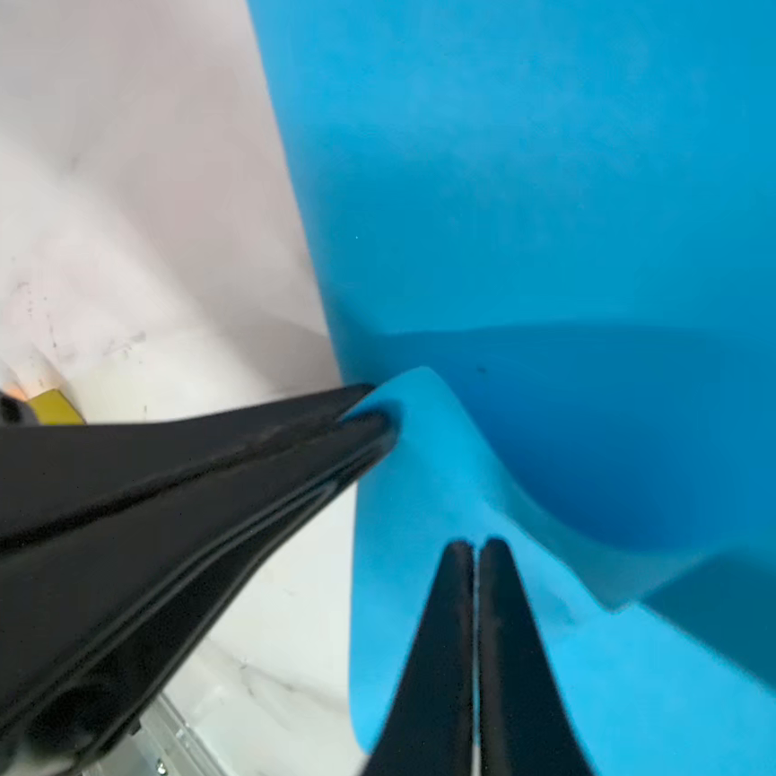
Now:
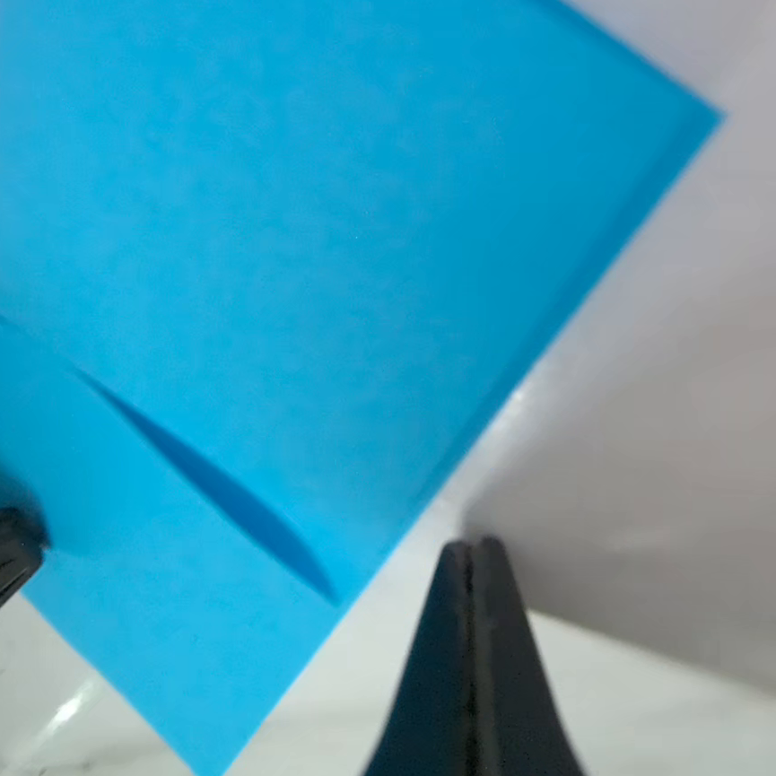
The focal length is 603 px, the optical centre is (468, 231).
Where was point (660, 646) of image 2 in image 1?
out of view
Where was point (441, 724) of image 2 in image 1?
on the gripper
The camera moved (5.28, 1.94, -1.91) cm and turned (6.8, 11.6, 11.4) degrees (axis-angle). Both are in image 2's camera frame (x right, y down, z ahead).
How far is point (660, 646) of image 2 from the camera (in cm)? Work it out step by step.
Match in image 1: out of view, so can't triangulate
Depth ≈ 8.9 cm
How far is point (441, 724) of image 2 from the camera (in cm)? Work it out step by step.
Match in image 1: it moves with the camera, so can't triangulate
Depth ≈ 6.1 cm
